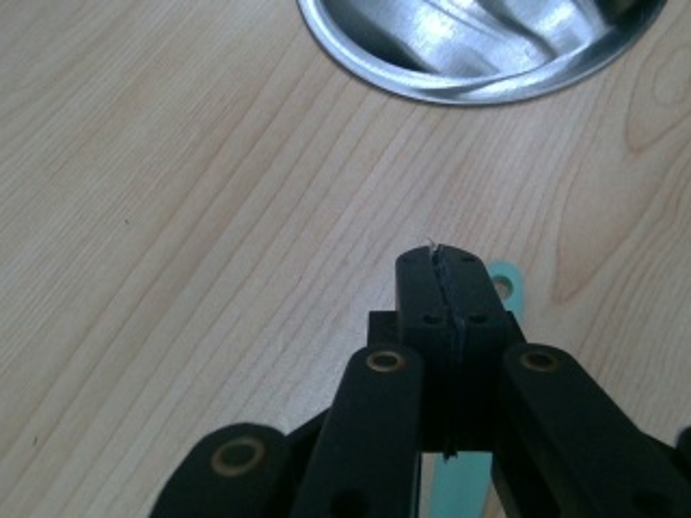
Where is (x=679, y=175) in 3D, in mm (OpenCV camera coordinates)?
(107, -27, 140)

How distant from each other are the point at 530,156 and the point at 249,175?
9.9cm

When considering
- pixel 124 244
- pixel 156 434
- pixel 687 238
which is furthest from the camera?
pixel 124 244

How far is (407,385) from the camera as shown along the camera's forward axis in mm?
66

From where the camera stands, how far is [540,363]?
0.070 metres

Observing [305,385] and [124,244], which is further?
[124,244]

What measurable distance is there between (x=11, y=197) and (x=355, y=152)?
140 millimetres

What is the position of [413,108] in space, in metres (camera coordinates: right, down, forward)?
(0.025, -0.054, 0.167)

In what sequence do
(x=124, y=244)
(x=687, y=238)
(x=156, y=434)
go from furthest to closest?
1. (x=124, y=244)
2. (x=156, y=434)
3. (x=687, y=238)

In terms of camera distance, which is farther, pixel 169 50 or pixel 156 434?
pixel 169 50

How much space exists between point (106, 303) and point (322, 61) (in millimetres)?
120

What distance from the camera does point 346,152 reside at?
0.552 ft

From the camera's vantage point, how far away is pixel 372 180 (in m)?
0.163

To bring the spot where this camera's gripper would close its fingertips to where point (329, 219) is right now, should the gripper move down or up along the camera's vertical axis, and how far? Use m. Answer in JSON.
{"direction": "up", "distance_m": 0.020}

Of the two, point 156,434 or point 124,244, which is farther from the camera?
point 124,244

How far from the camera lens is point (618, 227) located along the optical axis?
0.141m

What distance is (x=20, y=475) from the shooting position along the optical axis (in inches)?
6.49

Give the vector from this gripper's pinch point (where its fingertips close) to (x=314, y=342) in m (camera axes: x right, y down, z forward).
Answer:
(-0.030, 0.021, 0.042)

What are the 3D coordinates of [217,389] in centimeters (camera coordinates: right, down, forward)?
(-4.2, 4.3, 15.7)

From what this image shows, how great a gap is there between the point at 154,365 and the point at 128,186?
0.070 meters

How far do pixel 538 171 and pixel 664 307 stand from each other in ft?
0.187

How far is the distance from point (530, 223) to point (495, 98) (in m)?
0.046

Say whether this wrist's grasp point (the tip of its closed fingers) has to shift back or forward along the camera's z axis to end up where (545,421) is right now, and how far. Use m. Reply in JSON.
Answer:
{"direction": "back", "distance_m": 0.054}

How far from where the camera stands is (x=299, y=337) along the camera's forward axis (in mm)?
155

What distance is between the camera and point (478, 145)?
15.8 centimetres

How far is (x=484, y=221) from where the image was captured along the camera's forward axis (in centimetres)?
15.1

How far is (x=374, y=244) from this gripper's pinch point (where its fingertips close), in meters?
0.048
